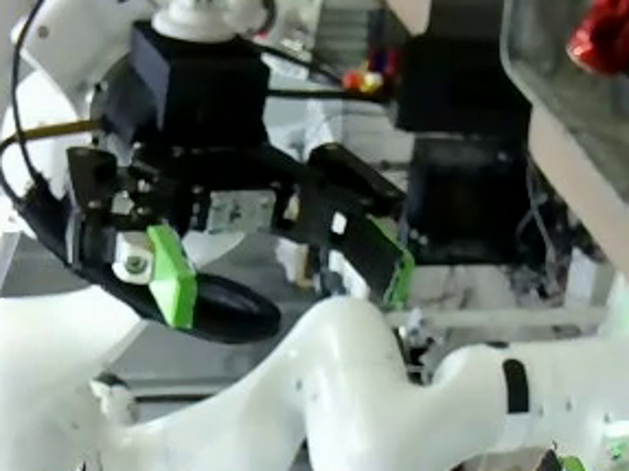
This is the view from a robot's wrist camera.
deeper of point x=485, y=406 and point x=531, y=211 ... point x=531, y=211
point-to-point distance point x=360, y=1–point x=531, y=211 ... 101.4 cm
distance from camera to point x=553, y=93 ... 65.3 cm
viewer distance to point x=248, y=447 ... 74.0 cm
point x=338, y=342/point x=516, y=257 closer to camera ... point x=338, y=342
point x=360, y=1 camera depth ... 212.8 cm
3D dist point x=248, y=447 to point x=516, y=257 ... 232.6 cm
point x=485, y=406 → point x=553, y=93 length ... 30.8 cm
